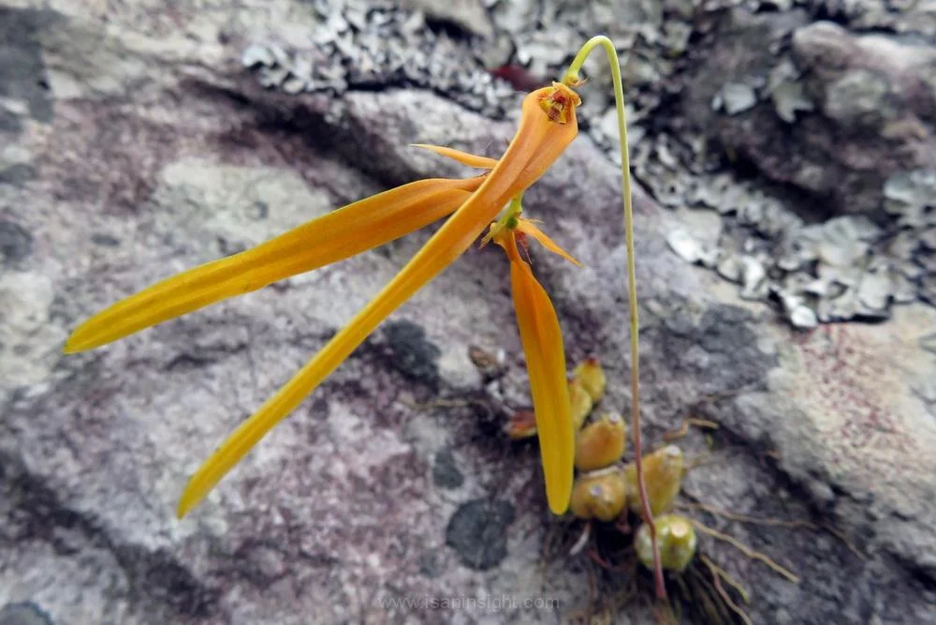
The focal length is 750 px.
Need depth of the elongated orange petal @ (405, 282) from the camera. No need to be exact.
0.05 m
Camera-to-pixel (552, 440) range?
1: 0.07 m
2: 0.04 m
1
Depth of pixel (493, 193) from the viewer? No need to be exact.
0.05 m
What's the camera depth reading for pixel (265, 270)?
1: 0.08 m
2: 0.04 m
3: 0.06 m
3
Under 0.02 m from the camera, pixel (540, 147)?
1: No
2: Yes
1
